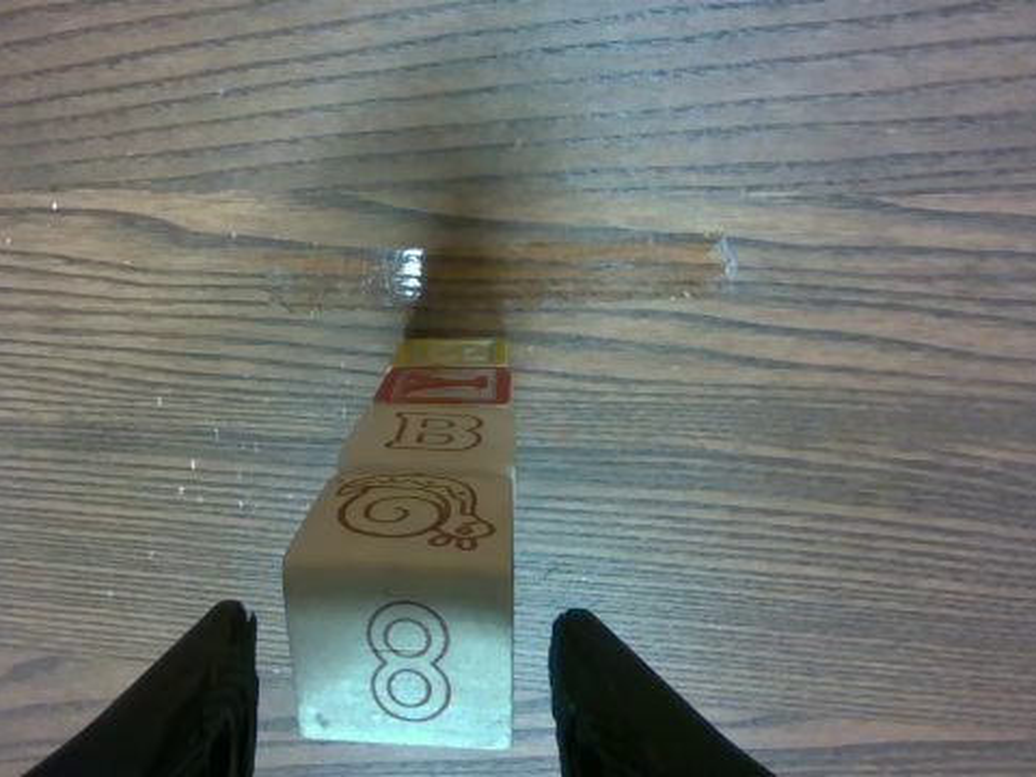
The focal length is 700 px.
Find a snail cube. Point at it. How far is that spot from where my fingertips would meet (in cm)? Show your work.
Where the fingertips would meet: pixel (419, 642), depth ≈ 9.5 cm
Snail cube: pixel (400, 551), depth ≈ 9.1 cm
Ahead = object depth − fingertip depth = 9.1 − 9.5 = -0.4 cm
Right of the fingertips ≈ -0.3 cm
Down from the fingertips ≈ -1.3 cm
Total distance = √(ahead² + right² + down²) = √((-0.4)² + (-0.3)² + (-1.3)²) = 1.4 cm
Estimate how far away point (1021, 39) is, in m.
0.167
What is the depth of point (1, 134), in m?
0.202
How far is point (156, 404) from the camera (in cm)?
22.1
